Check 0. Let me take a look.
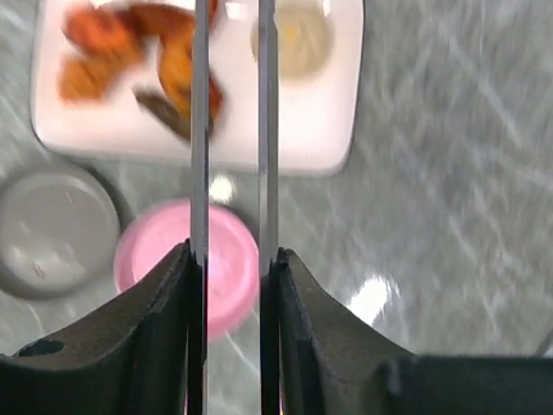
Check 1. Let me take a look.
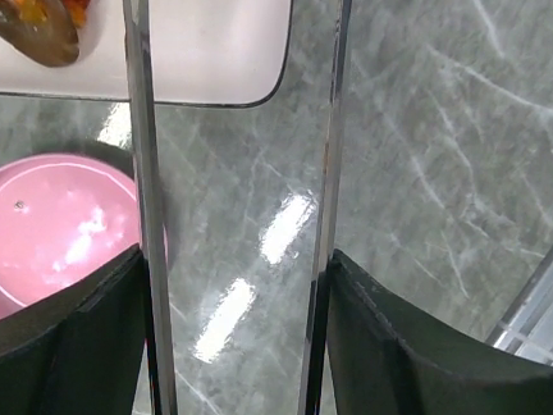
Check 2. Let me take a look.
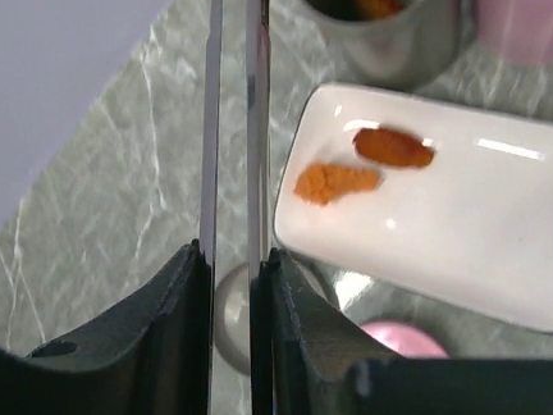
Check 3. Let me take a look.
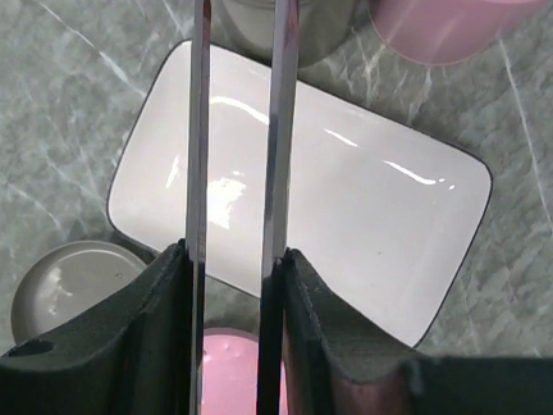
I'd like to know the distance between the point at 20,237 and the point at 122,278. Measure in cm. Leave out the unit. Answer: 9.3
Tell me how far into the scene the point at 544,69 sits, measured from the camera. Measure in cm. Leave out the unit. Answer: 37.4
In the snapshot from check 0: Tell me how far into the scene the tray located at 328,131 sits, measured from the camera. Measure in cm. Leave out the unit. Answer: 38.9
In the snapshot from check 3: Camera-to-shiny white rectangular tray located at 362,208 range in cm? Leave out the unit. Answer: 37.5
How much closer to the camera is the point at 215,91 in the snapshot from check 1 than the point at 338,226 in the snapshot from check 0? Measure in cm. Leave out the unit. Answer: 15.0
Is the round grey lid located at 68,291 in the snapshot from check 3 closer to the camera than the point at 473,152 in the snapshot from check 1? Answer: No
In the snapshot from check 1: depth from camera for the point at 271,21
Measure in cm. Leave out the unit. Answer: 26.1
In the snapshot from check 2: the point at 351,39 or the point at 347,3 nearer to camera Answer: point at 351,39
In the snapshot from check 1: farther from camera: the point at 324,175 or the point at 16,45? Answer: point at 324,175
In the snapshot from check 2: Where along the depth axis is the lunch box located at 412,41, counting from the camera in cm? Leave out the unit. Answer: 34.3
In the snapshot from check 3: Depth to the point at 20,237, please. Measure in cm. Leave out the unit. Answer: 39.9
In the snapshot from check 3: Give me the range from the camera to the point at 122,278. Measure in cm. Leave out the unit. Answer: 39.1
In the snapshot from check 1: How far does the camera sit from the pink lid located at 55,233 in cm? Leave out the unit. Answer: 28.1
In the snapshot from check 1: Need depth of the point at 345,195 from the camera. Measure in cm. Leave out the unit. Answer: 31.1
